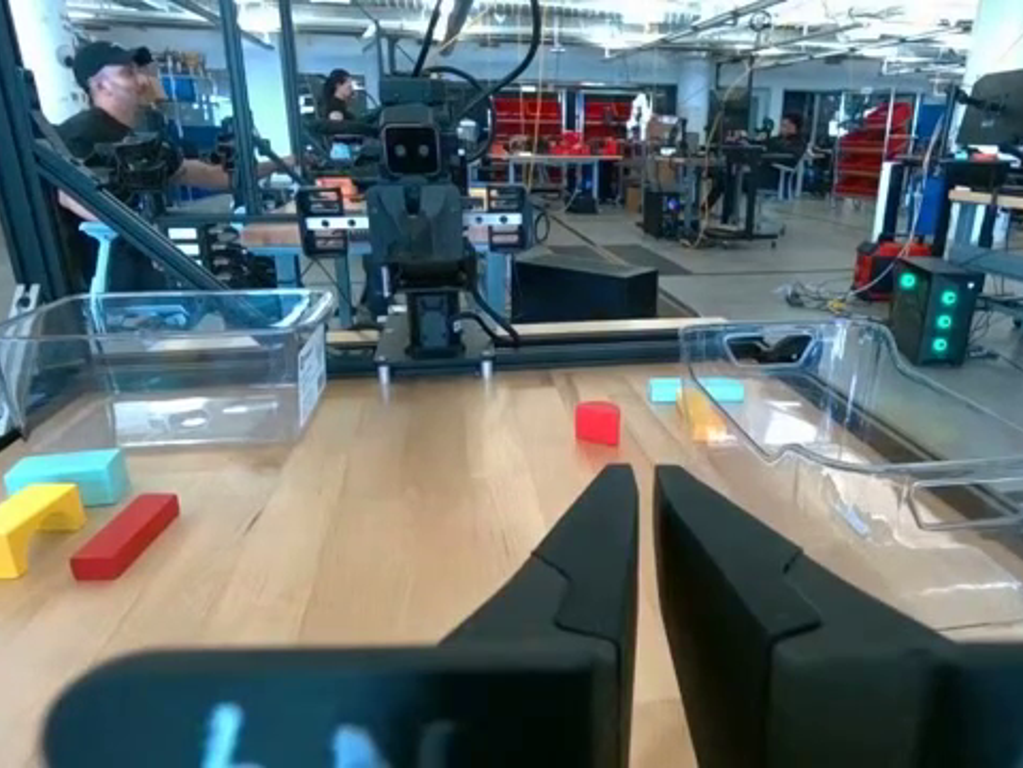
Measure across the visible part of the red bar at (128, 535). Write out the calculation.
Real size ~ 7.6 cm
Opposite edges: (78, 582), (173, 494)
Apparent size = sqrt((173 - 78)**2 + (582 - 494)**2) = 129 px
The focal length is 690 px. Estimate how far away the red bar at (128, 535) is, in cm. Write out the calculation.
Depth = focal length * real size / apparent size = 690 * 7.6 / 129 = 40.7 cm
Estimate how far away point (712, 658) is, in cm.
7.7
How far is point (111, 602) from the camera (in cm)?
37.4
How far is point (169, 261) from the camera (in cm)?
64.9
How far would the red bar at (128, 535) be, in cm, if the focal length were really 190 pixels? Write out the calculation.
Depth = focal length * real size / apparent size = 190 * 7.6 / 129 = 11.2 cm
